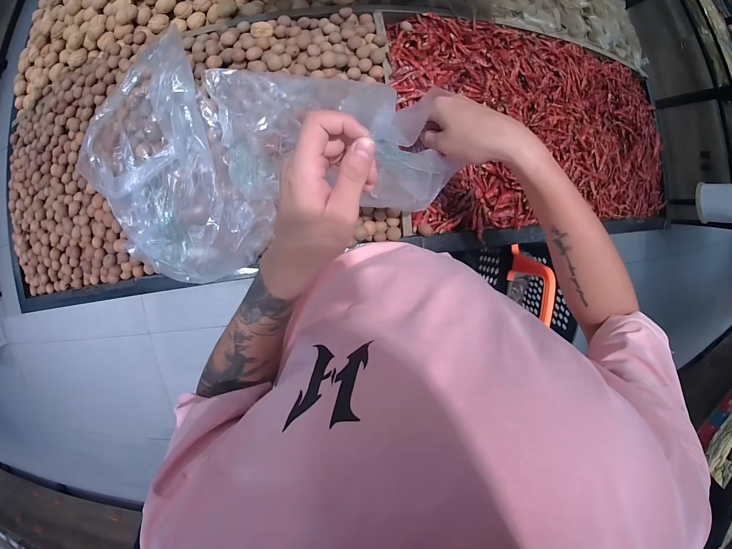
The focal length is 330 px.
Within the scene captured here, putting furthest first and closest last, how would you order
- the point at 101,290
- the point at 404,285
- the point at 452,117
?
1. the point at 101,290
2. the point at 404,285
3. the point at 452,117

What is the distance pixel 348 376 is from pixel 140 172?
344mm

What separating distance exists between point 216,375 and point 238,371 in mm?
30

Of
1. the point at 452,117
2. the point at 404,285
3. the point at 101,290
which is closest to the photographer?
the point at 452,117

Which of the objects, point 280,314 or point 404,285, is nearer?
point 280,314

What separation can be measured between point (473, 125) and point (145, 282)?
0.513m

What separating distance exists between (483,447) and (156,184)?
43.5cm

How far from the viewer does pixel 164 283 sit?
1.497ft

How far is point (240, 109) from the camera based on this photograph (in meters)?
0.386

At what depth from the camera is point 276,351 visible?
331 millimetres

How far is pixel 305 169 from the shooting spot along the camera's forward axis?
0.213 m

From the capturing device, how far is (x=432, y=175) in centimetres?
33.9

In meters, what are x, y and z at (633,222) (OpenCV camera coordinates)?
(0.647, -0.127, 0.603)

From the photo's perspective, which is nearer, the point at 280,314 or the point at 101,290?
the point at 280,314

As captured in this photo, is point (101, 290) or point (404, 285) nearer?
point (404, 285)

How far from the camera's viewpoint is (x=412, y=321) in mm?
289

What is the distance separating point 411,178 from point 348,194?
0.312 ft

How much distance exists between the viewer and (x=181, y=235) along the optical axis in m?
0.347

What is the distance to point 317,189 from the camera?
0.220 meters

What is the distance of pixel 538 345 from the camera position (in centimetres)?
23.6

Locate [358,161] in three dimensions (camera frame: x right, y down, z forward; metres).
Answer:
(-0.005, -0.079, 0.223)

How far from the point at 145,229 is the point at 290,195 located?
25.1cm

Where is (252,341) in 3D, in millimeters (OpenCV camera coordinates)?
(-109, 65, 302)
